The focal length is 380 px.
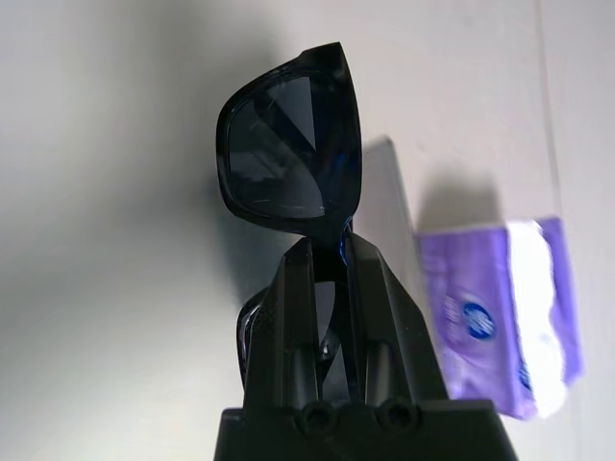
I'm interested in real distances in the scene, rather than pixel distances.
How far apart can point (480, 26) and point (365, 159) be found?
0.185 m

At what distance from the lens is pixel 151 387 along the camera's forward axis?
17.2 cm

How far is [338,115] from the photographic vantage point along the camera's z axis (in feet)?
0.424

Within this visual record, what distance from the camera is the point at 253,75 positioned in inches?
8.07

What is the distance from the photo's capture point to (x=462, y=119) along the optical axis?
29.9cm

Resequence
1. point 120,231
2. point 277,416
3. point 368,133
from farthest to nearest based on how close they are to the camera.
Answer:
point 368,133 > point 120,231 > point 277,416

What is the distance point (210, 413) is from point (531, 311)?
0.191 m

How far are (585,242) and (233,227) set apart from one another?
39.6cm

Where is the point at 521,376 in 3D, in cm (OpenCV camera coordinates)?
(13.0, 8.7, 22.2)

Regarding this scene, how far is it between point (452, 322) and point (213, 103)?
0.689 ft

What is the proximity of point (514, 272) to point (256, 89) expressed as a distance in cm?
18.5

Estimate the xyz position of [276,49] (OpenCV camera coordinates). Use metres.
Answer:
(-0.015, -0.102, 0.213)

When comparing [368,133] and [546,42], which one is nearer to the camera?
[368,133]

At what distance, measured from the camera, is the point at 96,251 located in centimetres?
16.3

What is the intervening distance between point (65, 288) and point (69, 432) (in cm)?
5.9

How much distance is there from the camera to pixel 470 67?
1.005 feet

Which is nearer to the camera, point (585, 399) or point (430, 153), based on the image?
point (430, 153)

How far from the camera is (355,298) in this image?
0.332ft

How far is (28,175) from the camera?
0.152 m

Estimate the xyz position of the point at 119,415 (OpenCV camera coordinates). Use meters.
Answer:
(-0.080, 0.081, 0.165)

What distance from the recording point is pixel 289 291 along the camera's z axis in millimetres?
105

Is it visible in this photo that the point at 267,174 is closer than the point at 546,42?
Yes

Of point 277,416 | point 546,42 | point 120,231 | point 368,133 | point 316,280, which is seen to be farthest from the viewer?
point 546,42
